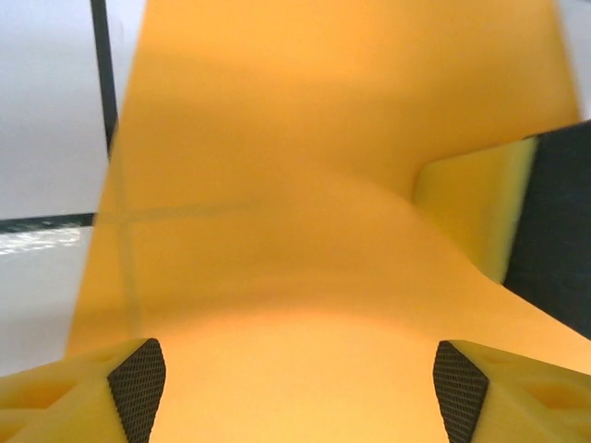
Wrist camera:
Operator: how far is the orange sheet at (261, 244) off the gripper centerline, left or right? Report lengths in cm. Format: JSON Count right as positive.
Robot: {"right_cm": -1.3}
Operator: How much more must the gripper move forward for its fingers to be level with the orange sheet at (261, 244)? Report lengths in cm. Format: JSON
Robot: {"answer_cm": 4.5}
